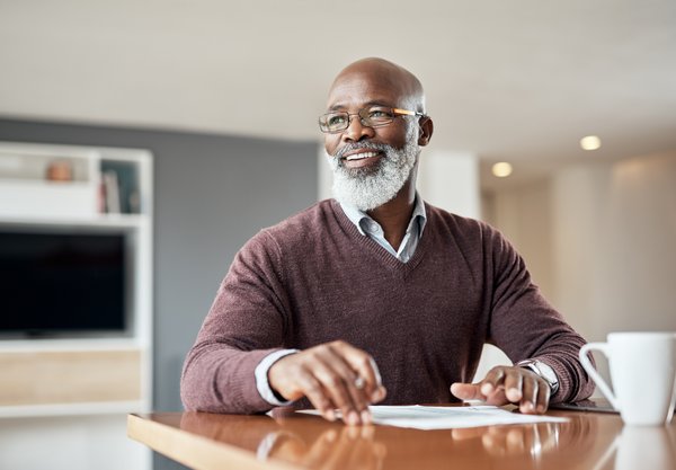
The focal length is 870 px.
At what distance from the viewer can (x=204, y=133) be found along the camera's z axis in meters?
6.07

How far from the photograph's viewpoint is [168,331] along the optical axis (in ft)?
19.0

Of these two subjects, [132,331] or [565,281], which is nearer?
[132,331]

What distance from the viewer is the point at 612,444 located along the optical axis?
0.83m

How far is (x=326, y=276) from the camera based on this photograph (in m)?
1.55

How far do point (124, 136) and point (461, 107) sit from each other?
2.23m

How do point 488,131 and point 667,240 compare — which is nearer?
point 488,131

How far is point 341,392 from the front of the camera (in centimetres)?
91

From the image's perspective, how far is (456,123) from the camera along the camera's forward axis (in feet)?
19.3

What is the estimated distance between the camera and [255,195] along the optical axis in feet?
20.3

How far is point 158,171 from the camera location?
5891 millimetres

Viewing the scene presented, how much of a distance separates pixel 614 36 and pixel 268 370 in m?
3.66

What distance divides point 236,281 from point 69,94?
3975 millimetres

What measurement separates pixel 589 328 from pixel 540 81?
3362 mm

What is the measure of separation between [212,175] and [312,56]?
188 centimetres

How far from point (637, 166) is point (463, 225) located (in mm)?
6236

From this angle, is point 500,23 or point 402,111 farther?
point 500,23

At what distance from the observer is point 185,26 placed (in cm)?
391

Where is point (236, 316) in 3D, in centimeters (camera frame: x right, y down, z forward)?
(-15, 12, 131)

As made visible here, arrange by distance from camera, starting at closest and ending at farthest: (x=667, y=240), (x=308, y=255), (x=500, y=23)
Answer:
(x=308, y=255) → (x=500, y=23) → (x=667, y=240)

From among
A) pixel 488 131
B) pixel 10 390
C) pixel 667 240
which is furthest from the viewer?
pixel 667 240

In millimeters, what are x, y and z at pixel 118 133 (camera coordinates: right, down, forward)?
(-1461, -676, 5793)

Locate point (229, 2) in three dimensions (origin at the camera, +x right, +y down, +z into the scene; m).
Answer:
(-0.45, -0.97, 3.63)
